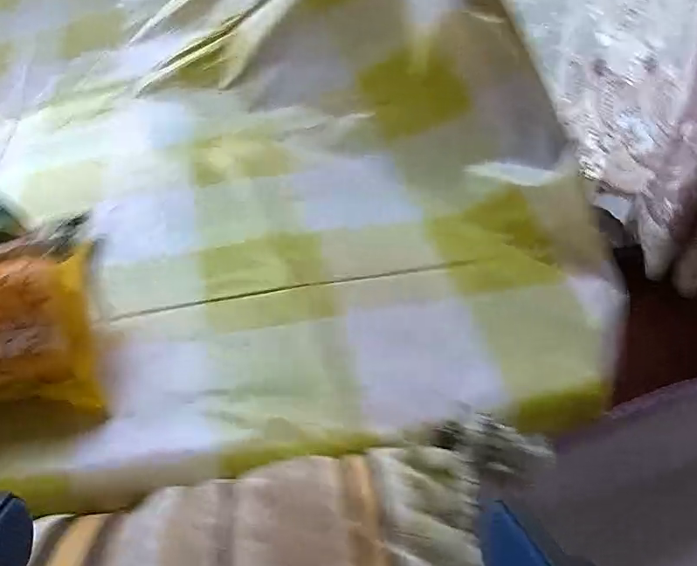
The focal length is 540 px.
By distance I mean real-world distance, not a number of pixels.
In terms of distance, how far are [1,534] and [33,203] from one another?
0.830 ft

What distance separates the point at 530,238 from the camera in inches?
10.13

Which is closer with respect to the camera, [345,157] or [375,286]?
[375,286]

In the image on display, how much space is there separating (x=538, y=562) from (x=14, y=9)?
0.60 metres

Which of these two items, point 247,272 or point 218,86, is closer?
point 247,272

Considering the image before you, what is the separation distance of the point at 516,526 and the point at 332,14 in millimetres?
320

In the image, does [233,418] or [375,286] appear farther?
[375,286]

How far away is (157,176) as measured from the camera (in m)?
0.29

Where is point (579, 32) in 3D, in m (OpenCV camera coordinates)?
(0.432, -0.456, 0.840)

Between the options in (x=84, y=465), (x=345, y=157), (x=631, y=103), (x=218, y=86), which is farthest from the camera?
(x=631, y=103)

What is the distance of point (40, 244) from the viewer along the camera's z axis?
194mm

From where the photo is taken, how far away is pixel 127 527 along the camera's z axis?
5.50 inches

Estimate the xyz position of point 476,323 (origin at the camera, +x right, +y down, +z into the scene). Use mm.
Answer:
(55, 16, 225)

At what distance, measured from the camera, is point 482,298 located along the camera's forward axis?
23.5 centimetres

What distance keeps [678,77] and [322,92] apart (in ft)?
3.24

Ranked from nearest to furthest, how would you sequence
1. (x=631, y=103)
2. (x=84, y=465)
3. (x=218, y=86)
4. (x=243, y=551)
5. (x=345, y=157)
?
(x=243, y=551)
(x=84, y=465)
(x=345, y=157)
(x=218, y=86)
(x=631, y=103)

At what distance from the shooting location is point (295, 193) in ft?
0.93

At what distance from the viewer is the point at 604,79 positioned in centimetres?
90.2

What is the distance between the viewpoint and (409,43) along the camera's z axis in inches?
11.75

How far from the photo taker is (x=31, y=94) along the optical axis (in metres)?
0.37

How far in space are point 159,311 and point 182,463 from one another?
7.5 cm

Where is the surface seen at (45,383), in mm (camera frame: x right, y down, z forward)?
(-112, 36, 175)

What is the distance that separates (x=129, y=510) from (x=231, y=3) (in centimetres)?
35.7
